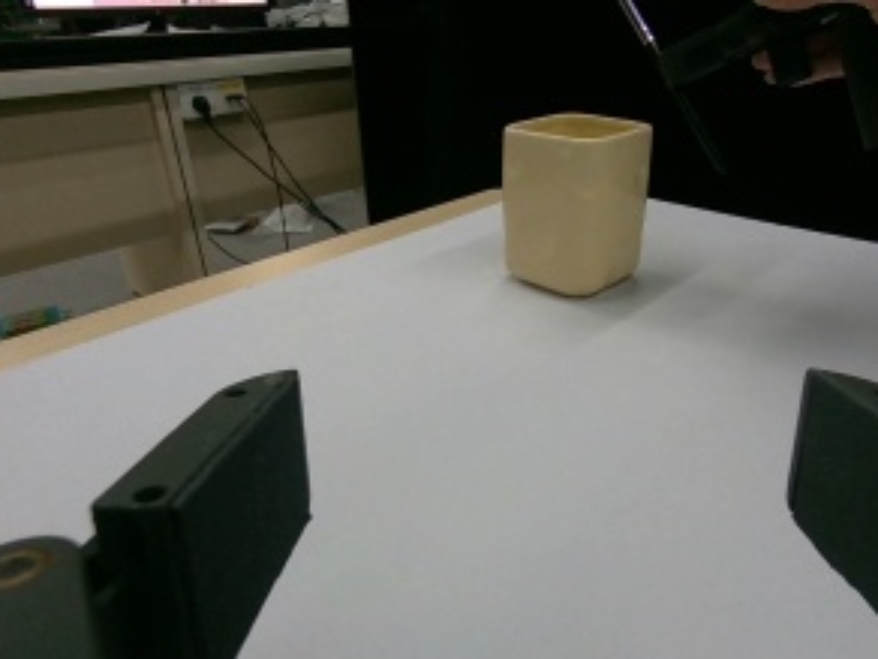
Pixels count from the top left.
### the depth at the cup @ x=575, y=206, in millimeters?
That's 435mm.

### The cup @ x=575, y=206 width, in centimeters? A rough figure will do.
My estimate is 10cm.

